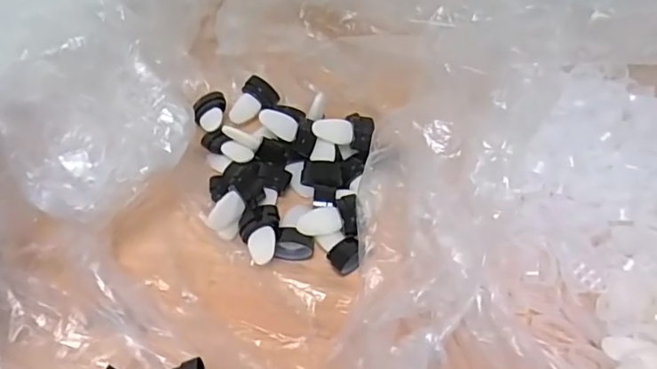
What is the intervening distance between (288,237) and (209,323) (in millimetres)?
85

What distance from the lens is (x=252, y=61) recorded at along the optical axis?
53.6 cm

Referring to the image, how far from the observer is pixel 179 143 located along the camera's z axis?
0.389 metres

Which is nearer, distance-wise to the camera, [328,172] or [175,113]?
[175,113]

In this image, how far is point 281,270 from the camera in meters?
0.409

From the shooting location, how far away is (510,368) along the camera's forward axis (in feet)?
1.095

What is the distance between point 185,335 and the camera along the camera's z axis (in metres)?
0.363

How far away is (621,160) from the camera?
42.8 cm

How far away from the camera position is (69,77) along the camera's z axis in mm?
402

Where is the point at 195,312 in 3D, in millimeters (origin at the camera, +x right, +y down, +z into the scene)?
(-91, 88, 380)

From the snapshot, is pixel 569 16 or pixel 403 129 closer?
pixel 403 129

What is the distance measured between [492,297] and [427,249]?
0.052 m

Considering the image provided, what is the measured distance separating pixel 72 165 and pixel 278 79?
223 millimetres

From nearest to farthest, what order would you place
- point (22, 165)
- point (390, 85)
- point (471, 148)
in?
point (22, 165), point (471, 148), point (390, 85)

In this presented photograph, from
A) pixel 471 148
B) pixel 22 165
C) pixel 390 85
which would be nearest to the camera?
pixel 22 165

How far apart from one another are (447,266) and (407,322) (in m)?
0.045

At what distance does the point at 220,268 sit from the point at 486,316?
0.190 m

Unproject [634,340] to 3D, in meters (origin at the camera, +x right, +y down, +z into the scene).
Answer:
(0.202, 0.103, 0.366)

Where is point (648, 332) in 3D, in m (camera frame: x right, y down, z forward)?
(0.210, 0.097, 0.364)

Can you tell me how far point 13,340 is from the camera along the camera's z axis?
13.49 inches

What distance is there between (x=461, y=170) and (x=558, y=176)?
0.084m

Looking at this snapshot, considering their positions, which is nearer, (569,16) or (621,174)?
(621,174)

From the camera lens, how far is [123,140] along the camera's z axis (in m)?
0.384
